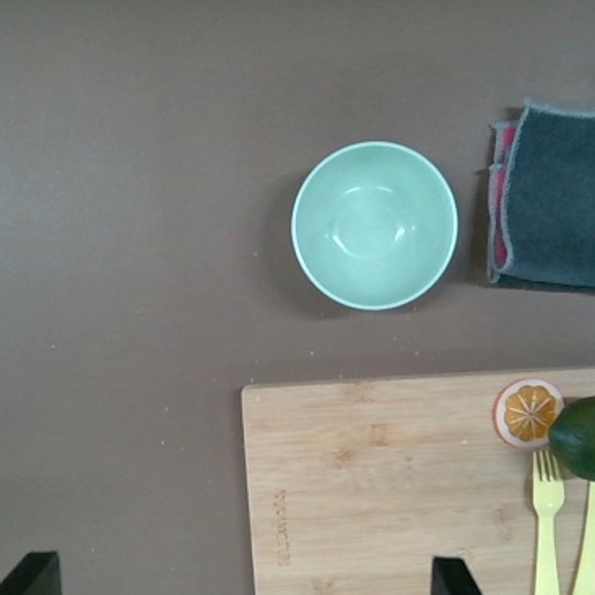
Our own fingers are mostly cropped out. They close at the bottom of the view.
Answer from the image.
How far off is the pale green bowl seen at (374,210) from the hand's fingertips? Reply in plain English.
I estimate 0.373 m.
Which side would I find the dried orange slice on relative to my fingers, left or right? Reply in plain English.
Should be right.
How far do I need to slide sideways to line up with the cutting board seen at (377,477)? Reply in plain English.
0.084 m right to line up with the cutting board.
how far do the fingers have to go forward to get to the dried orange slice
Reply in plain English.
Something like 0.340 m.
Along the tool's pointing axis, how far past the tip is the cutting board? Reply in plain English.
Close to 0.347 m.
